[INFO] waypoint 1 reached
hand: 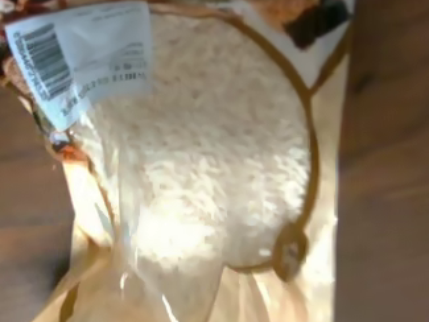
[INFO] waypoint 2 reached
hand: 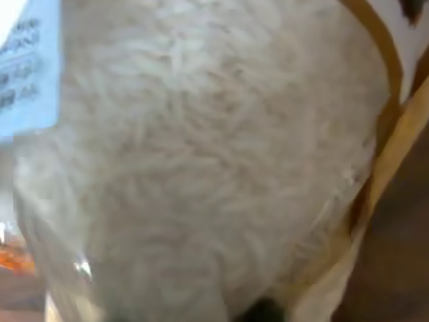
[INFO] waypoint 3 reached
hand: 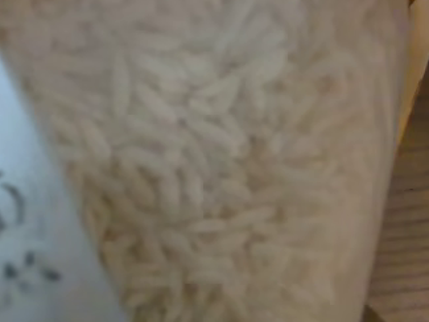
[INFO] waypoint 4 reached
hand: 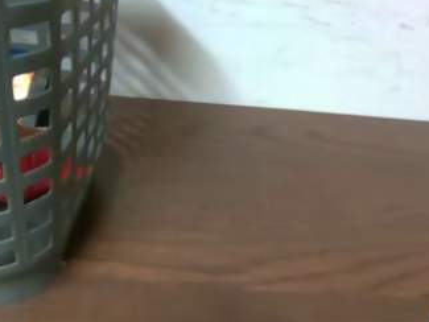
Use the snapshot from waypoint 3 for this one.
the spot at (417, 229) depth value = 11 centimetres
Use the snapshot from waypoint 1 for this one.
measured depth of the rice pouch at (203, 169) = 15 centimetres
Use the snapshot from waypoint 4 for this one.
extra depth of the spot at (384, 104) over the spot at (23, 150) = 42 centimetres
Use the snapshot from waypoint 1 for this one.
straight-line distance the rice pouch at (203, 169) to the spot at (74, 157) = 5 centimetres
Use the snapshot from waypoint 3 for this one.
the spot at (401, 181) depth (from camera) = 11 centimetres
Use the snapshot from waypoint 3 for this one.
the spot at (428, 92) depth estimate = 10 centimetres
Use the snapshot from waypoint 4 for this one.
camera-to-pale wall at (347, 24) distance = 58 centimetres
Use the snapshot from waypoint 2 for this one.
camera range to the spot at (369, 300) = 11 centimetres
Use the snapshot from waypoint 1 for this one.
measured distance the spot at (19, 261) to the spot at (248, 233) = 11 centimetres
